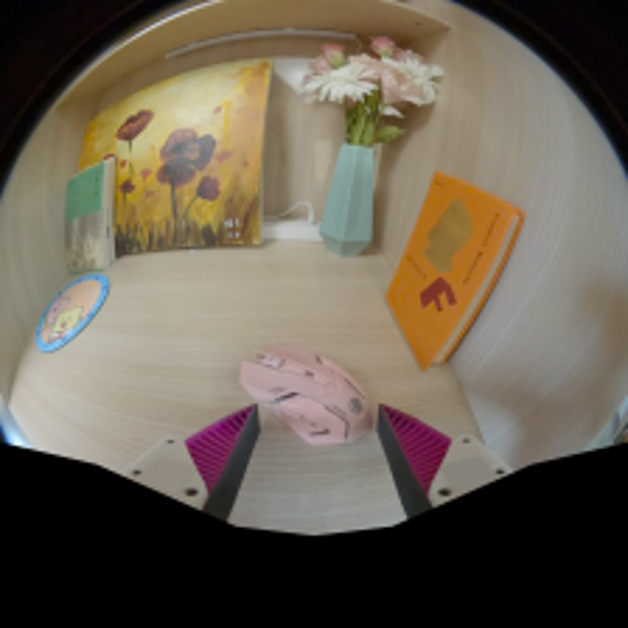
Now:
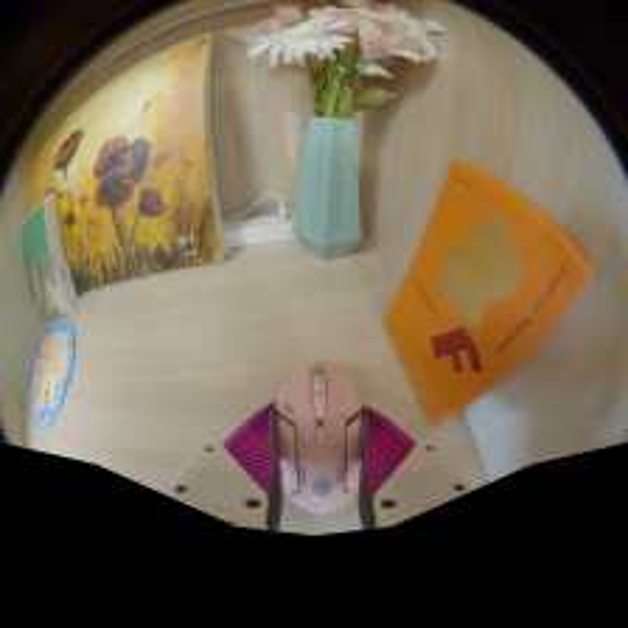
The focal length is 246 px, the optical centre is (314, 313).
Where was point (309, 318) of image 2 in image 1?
[326, 289]
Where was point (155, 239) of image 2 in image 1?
[205, 218]
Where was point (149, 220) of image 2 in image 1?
[204, 201]
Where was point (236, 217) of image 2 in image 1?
[273, 217]
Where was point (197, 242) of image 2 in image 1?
[241, 227]
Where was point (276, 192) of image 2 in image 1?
[307, 201]
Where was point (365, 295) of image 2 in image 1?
[372, 281]
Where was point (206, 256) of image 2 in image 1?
[246, 239]
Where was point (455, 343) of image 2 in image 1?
[436, 290]
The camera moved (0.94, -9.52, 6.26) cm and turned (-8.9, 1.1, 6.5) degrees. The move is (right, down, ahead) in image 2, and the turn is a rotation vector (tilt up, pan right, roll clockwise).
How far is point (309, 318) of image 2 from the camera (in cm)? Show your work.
In image 1: (326, 289)
Lens distortion: small
Corrected for the turn = (326, 289) rotated by (8.9, -1.1, -6.5) degrees = (316, 249)
Parallax in y = 249 - 318 = -69 px
Pixels from centre = 249 - 313 = -64 px
Depth = (focal length * move down - pixels from centre * move ahead) / parallax = (246 * (-9.52) - (-64) * 6.26) / (-69) = (-2341.92 - (-400.64)) / (-69) = -1941.28 / (-69) = 28.1 cm
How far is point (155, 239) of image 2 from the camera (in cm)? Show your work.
In image 1: (205, 218)
Lens distortion: too large to triangulate
Depth: about 29.2 cm
